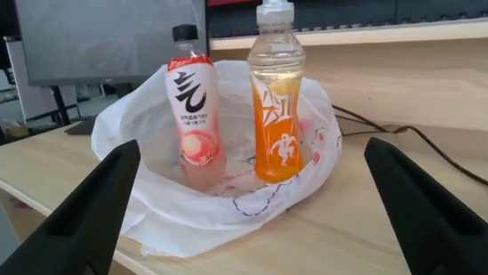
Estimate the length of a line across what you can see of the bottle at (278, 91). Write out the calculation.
True size ≈ 5.2 cm
Endpoints: (253, 91), (299, 91)
Size in the image = 299 - 253 = 46 px
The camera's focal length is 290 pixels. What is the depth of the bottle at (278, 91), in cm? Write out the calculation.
Depth = focal length * true size / size in the image = 290 * 5.2 / 46 = 32.8 cm
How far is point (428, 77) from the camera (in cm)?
51.4
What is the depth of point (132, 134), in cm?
39.7
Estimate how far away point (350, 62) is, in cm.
57.4
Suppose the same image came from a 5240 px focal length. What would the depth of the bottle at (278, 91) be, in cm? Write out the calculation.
Depth = focal length * true size / size in the image = 5240 * 5.2 / 46 = 592.3 cm
